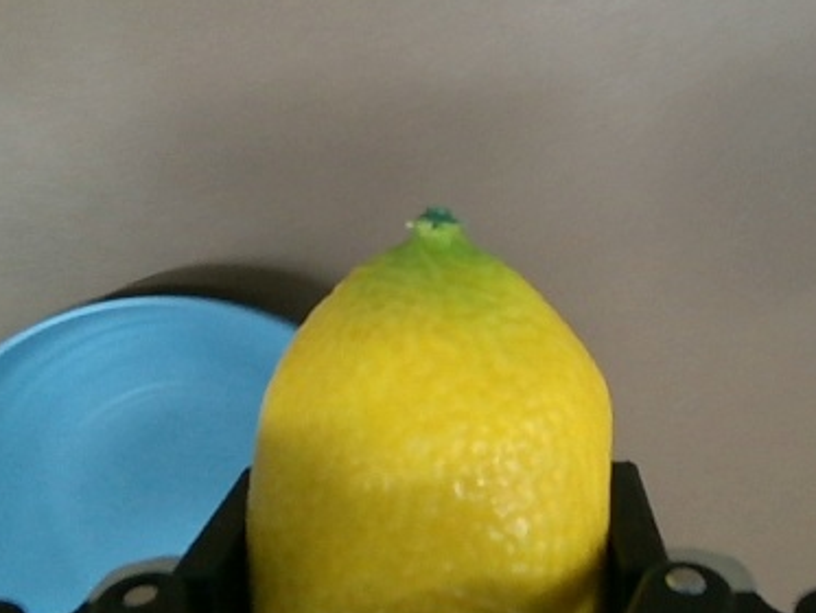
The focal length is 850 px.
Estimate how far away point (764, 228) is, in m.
0.320
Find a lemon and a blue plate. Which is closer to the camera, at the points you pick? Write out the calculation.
Lemon: at (434, 463), depth: about 11.5 cm
Blue plate: at (79, 456), depth: about 32.6 cm
Depths: 11.5 < 32.6
Closer to the camera: lemon
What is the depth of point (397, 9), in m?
0.304
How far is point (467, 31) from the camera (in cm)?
30.6
